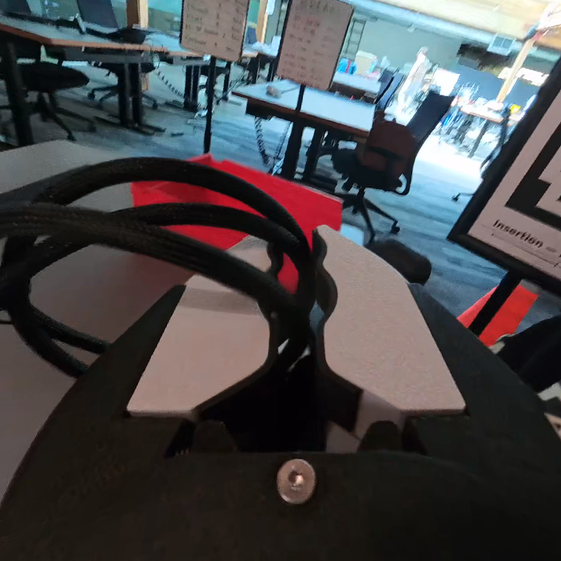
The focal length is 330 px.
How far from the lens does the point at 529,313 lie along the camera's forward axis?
202.0cm

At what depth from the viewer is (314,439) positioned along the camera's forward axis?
0.209m

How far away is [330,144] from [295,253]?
11.805 feet

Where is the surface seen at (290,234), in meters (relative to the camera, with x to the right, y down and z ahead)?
(0.004, -0.016, 0.110)

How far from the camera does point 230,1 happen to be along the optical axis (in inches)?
47.97

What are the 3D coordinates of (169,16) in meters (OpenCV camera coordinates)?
(-1.596, -3.887, 4.627)

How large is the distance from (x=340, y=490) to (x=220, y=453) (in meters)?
0.021

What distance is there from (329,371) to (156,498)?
37mm

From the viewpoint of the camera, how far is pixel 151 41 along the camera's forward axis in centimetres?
267.0

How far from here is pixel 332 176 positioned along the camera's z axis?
3162 millimetres

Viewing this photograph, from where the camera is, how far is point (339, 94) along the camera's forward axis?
258.8 cm

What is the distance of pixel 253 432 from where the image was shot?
0.977ft

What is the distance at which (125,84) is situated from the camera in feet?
9.406

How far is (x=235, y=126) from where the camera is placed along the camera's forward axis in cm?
397.6

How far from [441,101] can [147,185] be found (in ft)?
6.891

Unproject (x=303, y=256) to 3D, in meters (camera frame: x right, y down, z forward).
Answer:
(0.009, -0.009, 0.113)
